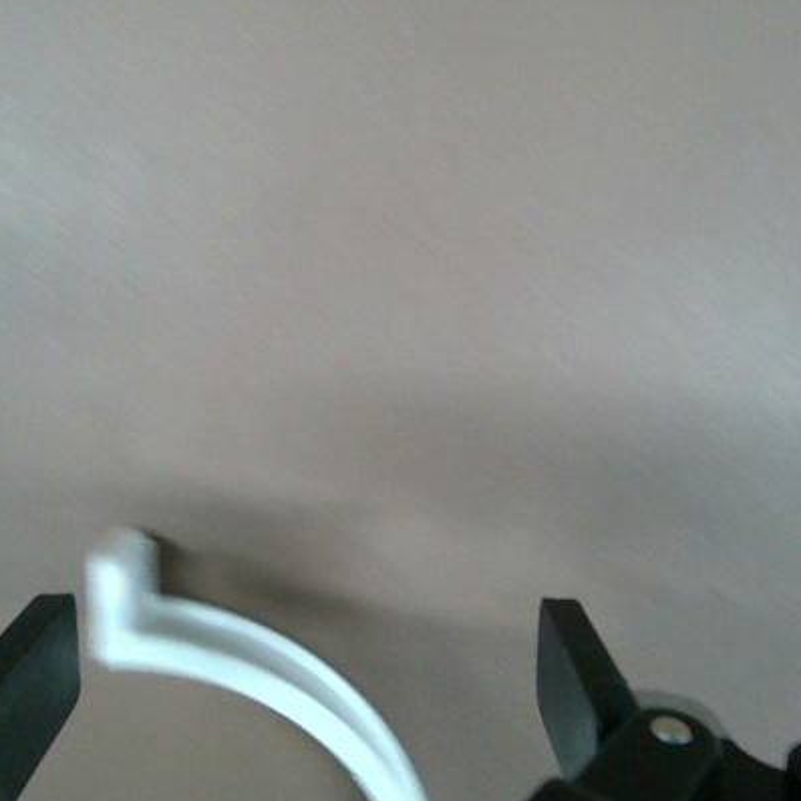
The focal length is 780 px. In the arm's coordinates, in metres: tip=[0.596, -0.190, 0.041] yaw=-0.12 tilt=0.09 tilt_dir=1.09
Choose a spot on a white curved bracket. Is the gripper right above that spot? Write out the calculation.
White curved bracket: pixel (145, 628)
Spot straight below the gripper: (313, 573)
Error right in the image ~ -0.040 m
Error up in the image ~ -0.007 m
Image right, in the arm's axes = (cos(yaw), sin(yaw)) = (cos(-0.12), sin(-0.12)) = (0.993, -0.120)
Image up, in the arm's axes = (-sin(yaw), cos(yaw)) = (0.120, 0.993)
Move = error right * image right + error up * image up = -0.040 * (0.993, -0.120) + (-0.007) * (0.120, 0.993) = (-0.041, -0.002) m
Goal = tip + move = (0.596, -0.190) + (-0.041, -0.002) = (0.555, -0.192) m
Distance to move = sqrt((-0.041)**2 + (-0.002)**2) = 0.041 m
Lined up (within 0.02 m)? 0.041 >= 0.02, so no
